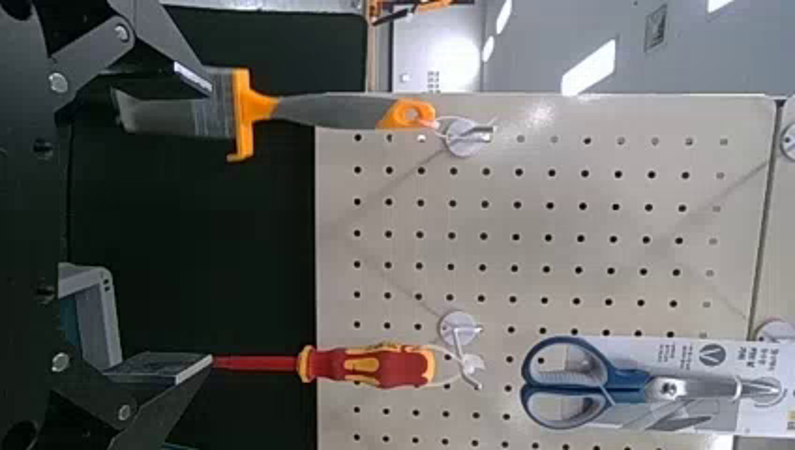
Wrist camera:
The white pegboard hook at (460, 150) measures 4.9 cm across.
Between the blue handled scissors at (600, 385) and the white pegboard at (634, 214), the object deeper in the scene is the white pegboard.
